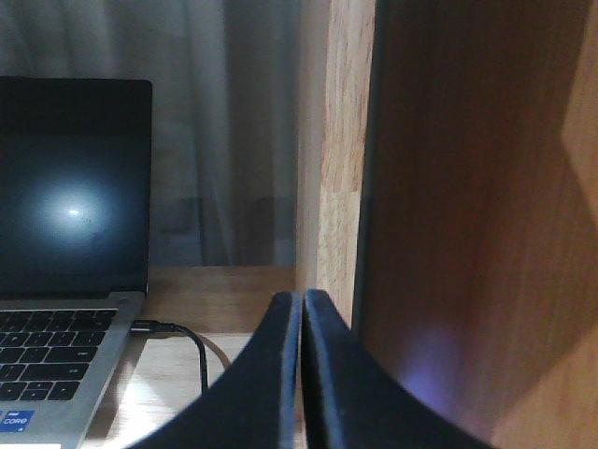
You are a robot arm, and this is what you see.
How much distance separates the camera from point (x=136, y=125), in cm? Digits only. -> 50.1
Of the two, point (x=500, y=409) and point (x=219, y=410), which is closest to the camera? -> point (x=219, y=410)
Assess if point (x=554, y=64) is at a larger distance from the camera than point (x=55, y=46). -> no
How far is point (x=203, y=319) away from point (x=500, y=409), in cm? Digits only. -> 27.5
Please compute the straight-line distance between point (x=554, y=64) and point (x=136, y=125). In cm, please. Digits only. -> 39.7
